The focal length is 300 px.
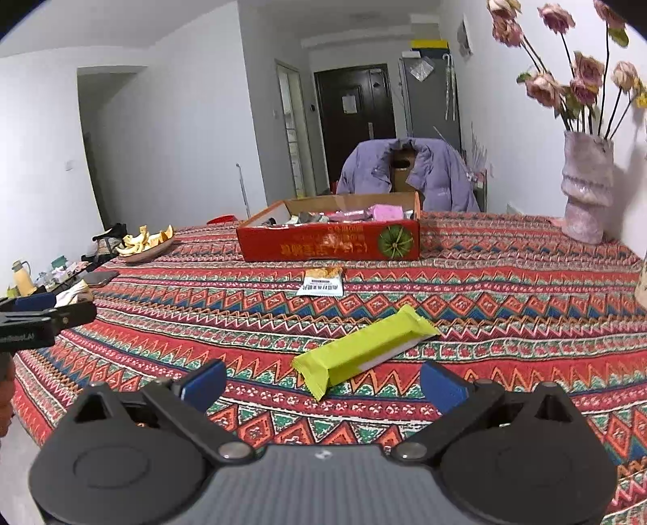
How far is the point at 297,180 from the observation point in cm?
386.1

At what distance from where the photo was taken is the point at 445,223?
62.7 centimetres

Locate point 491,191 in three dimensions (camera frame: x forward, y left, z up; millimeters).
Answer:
(1674, -1080, 654)

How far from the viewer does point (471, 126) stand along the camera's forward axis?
1.986m

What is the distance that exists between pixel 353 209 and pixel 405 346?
46.0 centimetres

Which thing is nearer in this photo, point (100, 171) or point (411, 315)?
point (411, 315)

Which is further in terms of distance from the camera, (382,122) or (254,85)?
(382,122)

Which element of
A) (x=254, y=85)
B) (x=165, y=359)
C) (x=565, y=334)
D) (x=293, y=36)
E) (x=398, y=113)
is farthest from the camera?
(x=398, y=113)

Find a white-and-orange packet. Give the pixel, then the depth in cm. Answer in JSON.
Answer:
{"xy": [322, 282], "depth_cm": 43.0}

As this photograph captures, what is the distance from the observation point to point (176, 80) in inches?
94.81

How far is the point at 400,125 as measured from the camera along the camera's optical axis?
4.069m

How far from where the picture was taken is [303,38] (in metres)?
3.375

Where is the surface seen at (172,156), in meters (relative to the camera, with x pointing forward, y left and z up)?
(2.908, 1.772, 1.568)

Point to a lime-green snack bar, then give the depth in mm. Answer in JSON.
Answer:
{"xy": [366, 352], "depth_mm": 276}

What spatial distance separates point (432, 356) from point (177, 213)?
3.714 metres

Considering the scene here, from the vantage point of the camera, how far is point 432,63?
7.163 ft

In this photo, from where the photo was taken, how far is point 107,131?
2.891 metres

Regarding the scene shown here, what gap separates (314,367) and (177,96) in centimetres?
355.7

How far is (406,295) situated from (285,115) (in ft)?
11.964

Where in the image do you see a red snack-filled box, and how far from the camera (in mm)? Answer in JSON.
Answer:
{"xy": [330, 242], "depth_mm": 496}
